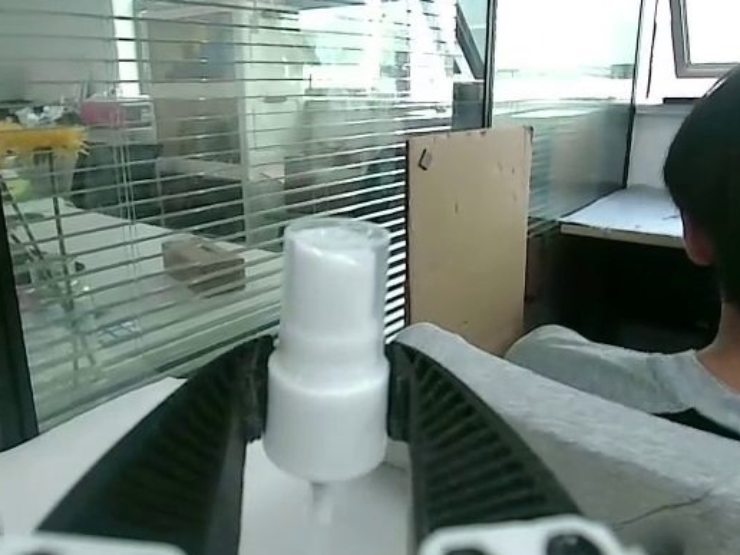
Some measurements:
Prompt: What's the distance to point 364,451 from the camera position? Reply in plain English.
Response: Along the camera's viewing axis, point 364,451 is 0.131 m out.

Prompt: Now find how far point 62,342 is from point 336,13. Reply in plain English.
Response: The segment joining point 336,13 and point 62,342 has a length of 0.548 m.

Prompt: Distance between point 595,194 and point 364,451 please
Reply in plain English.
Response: Point 595,194 and point 364,451 are 1.700 m apart.

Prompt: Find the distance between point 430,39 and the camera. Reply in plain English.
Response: Measured from the camera, point 430,39 is 1.048 m away.

